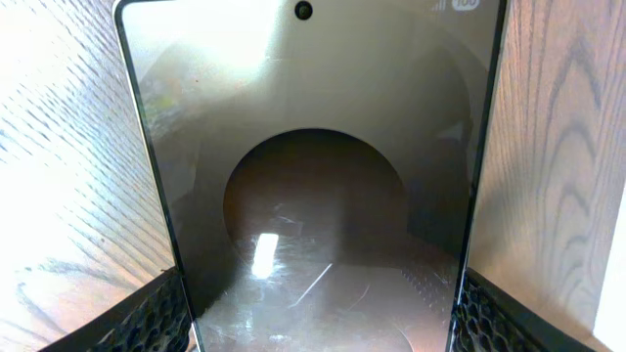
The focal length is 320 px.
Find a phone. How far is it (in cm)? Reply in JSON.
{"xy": [314, 99], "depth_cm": 7.0}
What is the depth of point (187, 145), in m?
0.07
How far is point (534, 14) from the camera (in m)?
0.25
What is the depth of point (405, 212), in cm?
7.9
